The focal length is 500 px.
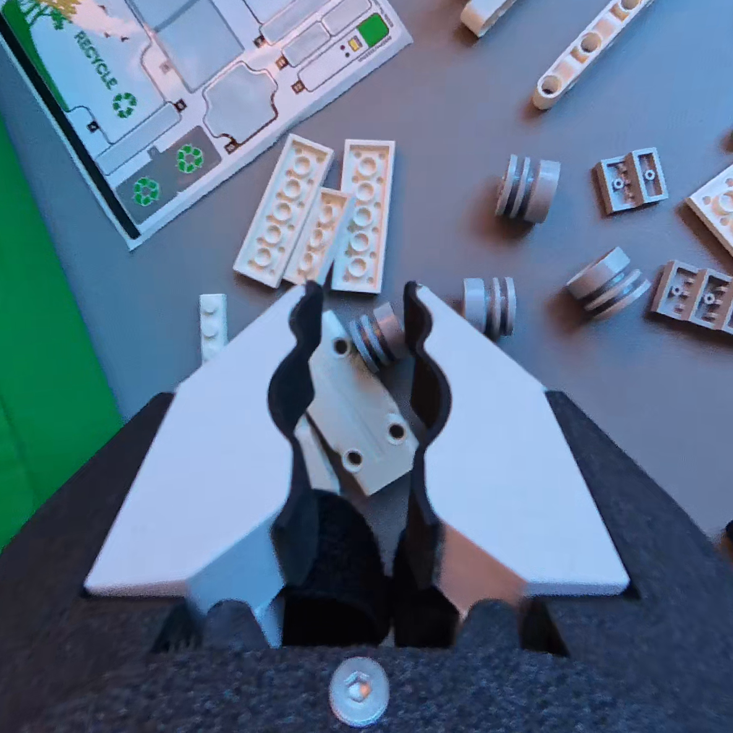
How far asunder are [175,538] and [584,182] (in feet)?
0.485

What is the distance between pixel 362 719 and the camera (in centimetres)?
5.0

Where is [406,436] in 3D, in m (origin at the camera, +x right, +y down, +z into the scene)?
(0.012, 0.021, 0.156)

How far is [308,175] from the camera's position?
0.161m

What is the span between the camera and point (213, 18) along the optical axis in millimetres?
165

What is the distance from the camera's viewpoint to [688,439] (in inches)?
5.93

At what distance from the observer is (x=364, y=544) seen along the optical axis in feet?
0.478

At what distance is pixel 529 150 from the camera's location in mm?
153

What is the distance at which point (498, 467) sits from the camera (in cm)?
8.1

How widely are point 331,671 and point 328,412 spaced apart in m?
0.108

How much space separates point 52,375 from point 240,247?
0.069 m

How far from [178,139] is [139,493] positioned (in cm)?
13.9

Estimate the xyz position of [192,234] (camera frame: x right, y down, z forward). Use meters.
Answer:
(-0.060, -0.046, 0.171)

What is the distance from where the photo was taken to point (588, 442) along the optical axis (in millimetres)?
85

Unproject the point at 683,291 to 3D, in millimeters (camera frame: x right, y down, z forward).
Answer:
(93, -22, 145)

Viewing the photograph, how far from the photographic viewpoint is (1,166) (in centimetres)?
16.5
